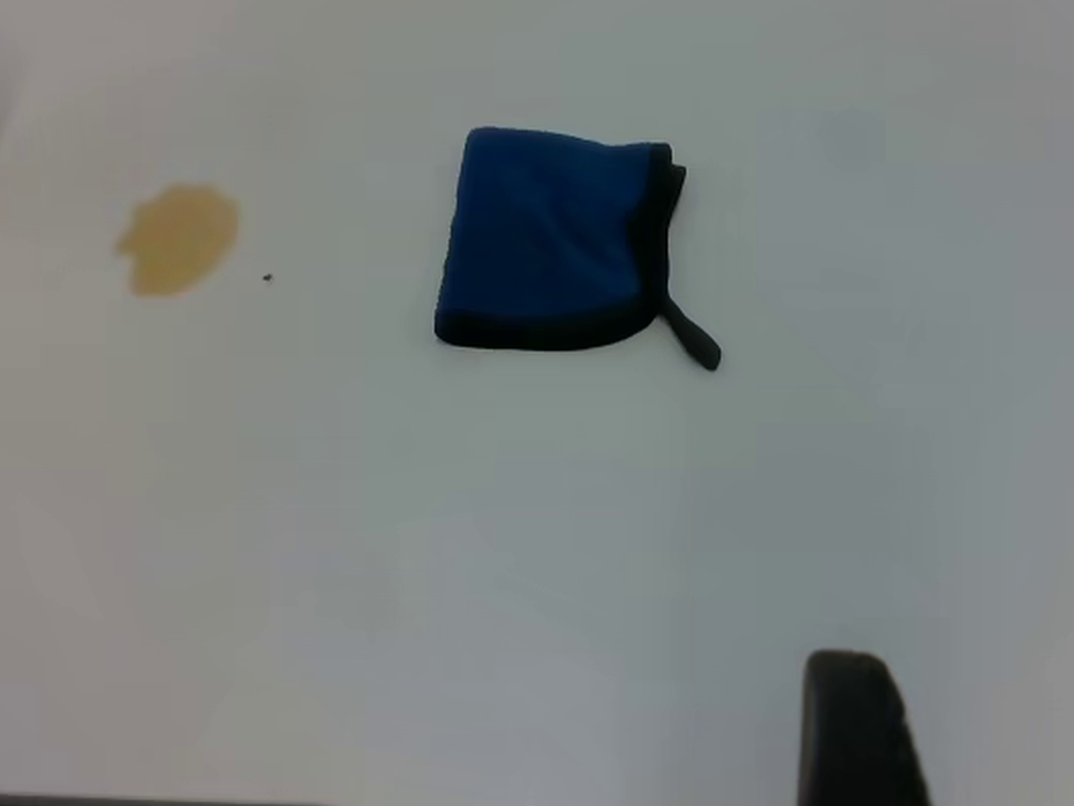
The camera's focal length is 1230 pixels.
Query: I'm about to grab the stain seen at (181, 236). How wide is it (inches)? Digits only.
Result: 2.2
